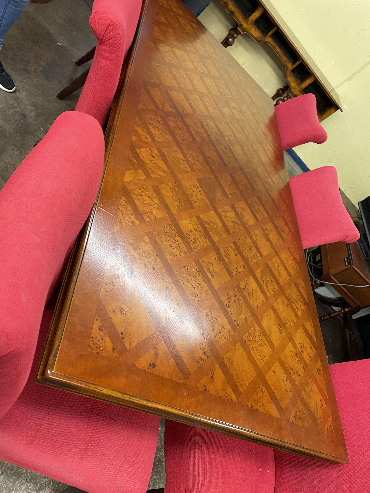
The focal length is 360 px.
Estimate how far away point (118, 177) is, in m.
1.746
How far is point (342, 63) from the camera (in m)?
4.655
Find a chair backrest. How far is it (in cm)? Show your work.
Pixel: (299, 121)
Edge pixels: (293, 97), (304, 143)
Span in pixels = √((304 - 293)² + (143 - 97)²) = 47 px
Real span ≈ 43.0 cm
Depth = focal length · real span / span in pixels = 360 · 43.0 / 47 = 329.4 cm
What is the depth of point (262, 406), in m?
1.799
